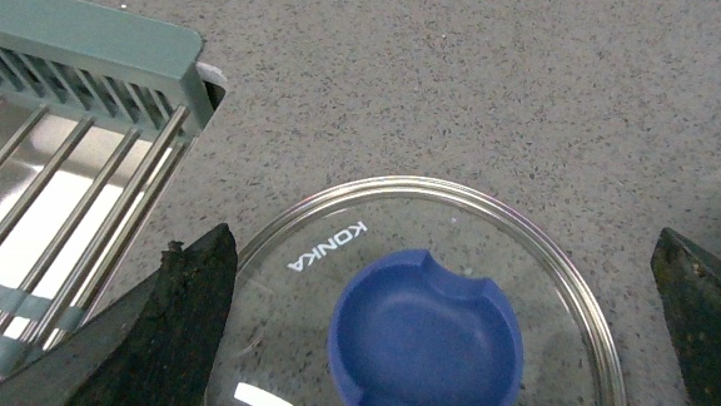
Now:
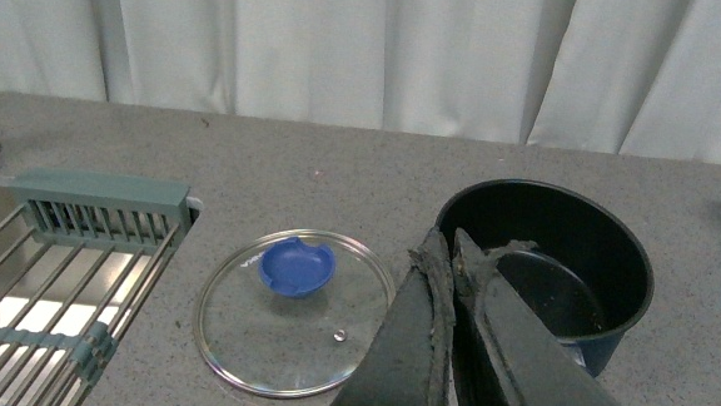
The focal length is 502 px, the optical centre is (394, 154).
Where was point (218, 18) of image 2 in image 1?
out of view
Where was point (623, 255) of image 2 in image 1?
out of view
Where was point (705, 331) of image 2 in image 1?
out of view
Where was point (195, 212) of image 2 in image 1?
[218, 90]
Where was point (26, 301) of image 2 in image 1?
out of view
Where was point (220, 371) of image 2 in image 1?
out of view
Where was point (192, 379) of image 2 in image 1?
out of view
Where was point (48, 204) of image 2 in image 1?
out of view
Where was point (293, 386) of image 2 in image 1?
out of view
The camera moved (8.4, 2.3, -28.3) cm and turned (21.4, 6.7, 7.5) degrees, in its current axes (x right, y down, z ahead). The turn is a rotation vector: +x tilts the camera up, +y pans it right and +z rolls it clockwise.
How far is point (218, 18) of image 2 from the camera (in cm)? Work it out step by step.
Match in image 1: out of view, so can't triangulate
Estimated depth: about 64.0 cm
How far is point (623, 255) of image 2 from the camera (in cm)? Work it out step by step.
Match in image 1: out of view, so can't triangulate
Estimated depth: about 42.2 cm
